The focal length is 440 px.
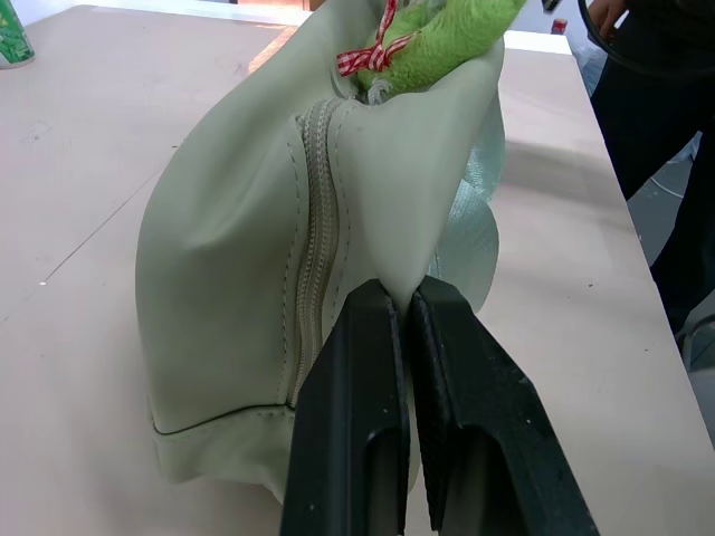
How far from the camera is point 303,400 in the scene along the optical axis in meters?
0.06

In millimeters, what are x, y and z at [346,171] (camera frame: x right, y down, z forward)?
(-3, -22, 99)

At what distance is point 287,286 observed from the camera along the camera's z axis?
11.4 centimetres

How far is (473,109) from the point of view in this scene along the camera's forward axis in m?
0.10

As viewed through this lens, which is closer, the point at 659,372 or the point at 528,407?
the point at 528,407

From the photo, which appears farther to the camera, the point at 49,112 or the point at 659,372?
the point at 49,112

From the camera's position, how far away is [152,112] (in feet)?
1.43

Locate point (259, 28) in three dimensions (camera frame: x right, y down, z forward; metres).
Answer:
(-0.146, -0.356, 0.639)

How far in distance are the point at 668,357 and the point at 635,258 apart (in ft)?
0.29

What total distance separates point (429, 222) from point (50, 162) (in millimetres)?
402

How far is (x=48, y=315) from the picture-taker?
25.3 cm

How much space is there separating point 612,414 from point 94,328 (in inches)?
11.21

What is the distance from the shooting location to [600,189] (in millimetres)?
373

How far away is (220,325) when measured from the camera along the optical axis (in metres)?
0.11

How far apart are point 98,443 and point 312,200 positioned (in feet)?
0.58

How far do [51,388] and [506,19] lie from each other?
10.06 inches

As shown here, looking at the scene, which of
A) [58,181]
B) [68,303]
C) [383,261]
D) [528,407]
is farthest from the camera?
[58,181]

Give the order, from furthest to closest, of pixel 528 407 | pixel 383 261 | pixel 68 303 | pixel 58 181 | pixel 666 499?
pixel 58 181
pixel 68 303
pixel 666 499
pixel 383 261
pixel 528 407

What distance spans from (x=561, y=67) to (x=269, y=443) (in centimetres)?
64.7

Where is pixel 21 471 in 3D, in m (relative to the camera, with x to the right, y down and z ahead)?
(-0.150, 0.090, 0.192)

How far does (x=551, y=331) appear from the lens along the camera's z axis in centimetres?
26.1

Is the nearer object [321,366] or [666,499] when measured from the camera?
[321,366]

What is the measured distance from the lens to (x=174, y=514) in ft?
0.60
